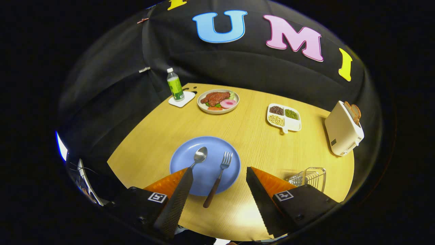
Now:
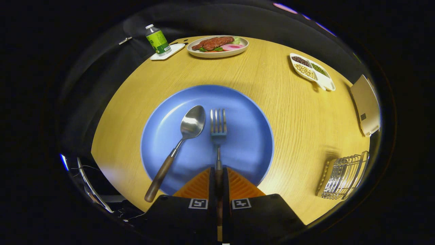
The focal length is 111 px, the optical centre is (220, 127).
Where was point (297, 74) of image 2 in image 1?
[269, 124]
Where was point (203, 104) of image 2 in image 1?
[206, 146]
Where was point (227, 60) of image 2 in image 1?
[223, 116]
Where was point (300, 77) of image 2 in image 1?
[271, 126]
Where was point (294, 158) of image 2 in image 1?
hidden
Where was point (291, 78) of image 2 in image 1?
[264, 128]
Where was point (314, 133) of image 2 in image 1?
[273, 163]
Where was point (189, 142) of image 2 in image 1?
[197, 165]
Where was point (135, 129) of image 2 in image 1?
[160, 155]
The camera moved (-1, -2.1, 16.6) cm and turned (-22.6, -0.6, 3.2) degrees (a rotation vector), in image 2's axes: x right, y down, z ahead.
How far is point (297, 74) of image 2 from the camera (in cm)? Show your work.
Same point in image 1: (269, 124)
Lens distortion: too large to triangulate
Estimated depth ≈ 21.8 cm
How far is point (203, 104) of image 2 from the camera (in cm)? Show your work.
Same point in image 1: (206, 146)
Lens distortion: small
Without the rotation = (206, 146) rotated by (22.6, 0.6, -3.2) degrees = (207, 102)
Parallax in x = 207 − 203 = 4 px, too small to triangulate
Estimated depth ≈ 19.5 cm
